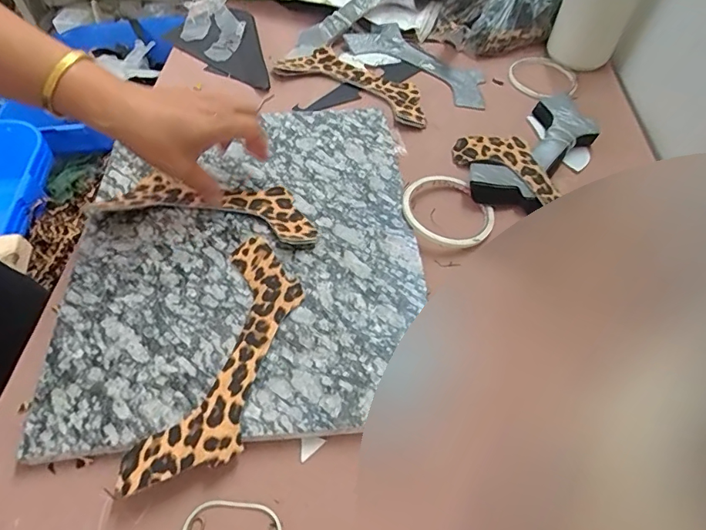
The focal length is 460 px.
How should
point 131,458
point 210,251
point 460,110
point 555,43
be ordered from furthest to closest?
point 555,43 → point 460,110 → point 210,251 → point 131,458

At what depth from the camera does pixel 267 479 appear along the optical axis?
316 millimetres

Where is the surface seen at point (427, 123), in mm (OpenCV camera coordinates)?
(88, -167, 541)

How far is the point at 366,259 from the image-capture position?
406 mm

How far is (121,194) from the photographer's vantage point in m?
0.45

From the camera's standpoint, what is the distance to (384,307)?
379mm

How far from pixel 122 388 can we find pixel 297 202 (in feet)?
0.72

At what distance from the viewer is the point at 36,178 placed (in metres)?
1.14

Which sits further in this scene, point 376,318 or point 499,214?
point 499,214

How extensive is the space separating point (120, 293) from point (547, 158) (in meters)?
0.43

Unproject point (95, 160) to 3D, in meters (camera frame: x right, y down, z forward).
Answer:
(-0.769, -0.312, 1.366)

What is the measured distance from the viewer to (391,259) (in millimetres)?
406

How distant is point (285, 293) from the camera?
1.244ft

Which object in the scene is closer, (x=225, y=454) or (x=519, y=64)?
(x=225, y=454)

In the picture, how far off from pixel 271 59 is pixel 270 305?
0.39 m

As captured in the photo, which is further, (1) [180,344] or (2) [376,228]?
(2) [376,228]

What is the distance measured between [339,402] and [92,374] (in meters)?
0.19

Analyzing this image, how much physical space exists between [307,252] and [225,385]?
136 millimetres

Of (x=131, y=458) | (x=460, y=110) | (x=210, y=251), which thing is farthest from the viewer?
(x=460, y=110)

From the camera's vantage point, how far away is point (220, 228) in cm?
42.6

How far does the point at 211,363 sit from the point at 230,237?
0.12 meters

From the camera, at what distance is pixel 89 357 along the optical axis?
351 mm

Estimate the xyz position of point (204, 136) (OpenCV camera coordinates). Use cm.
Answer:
(-12.1, -10.5, 37.2)
